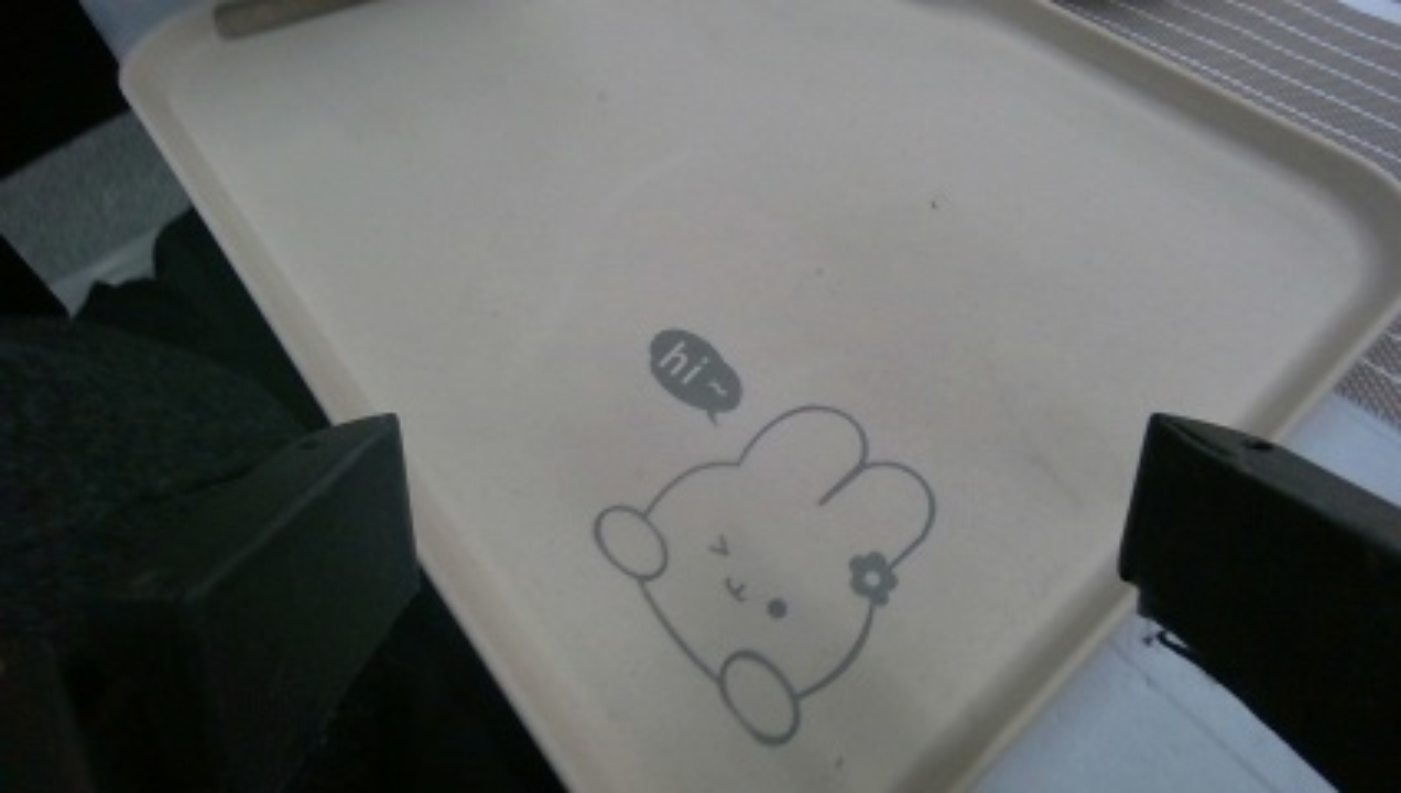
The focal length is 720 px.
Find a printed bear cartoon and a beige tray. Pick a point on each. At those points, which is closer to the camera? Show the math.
Printed bear cartoon: pixel (761, 553), depth ≈ 17.4 cm
Beige tray: pixel (774, 272), depth ≈ 21.5 cm
Depths: 17.4 < 21.5
Answer: printed bear cartoon
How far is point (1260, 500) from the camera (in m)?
0.073
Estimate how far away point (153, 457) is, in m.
0.195
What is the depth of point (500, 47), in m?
0.278
